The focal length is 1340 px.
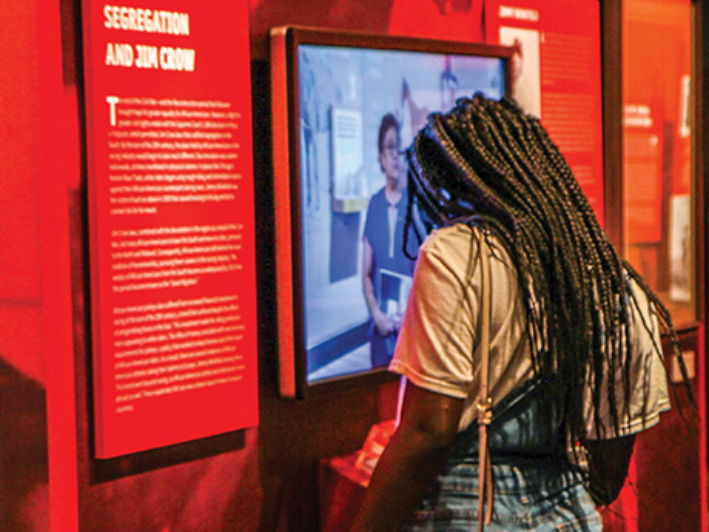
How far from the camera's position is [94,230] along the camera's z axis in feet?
7.67

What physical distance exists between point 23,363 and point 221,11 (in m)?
0.78

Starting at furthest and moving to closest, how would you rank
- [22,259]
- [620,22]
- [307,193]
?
[620,22] → [307,193] → [22,259]

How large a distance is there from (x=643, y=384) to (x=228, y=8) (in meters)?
1.05

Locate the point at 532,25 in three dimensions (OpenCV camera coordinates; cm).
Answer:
(45, -61, 337)

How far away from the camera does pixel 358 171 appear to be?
2.89 meters

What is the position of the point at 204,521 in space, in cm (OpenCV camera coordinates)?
(-29, 50, 261)

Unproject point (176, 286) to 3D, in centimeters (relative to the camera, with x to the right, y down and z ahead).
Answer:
(-32, 4, 249)

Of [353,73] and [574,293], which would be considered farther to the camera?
[353,73]

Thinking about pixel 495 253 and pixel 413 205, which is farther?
pixel 413 205

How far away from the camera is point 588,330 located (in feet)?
7.67

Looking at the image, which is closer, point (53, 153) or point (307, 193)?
point (53, 153)

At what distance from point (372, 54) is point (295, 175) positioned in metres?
0.38

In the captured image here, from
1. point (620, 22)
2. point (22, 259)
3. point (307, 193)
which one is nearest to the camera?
point (22, 259)

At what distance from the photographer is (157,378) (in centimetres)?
246

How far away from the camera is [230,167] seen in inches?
102

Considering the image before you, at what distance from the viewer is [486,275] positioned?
7.33 ft

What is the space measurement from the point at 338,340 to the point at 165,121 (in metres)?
0.65

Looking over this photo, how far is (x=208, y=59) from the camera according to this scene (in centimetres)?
254

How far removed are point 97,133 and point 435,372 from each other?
0.70 m

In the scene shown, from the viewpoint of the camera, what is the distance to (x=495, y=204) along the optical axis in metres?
2.34

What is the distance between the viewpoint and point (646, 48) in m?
3.76

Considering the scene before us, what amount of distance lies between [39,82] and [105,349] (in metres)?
0.47
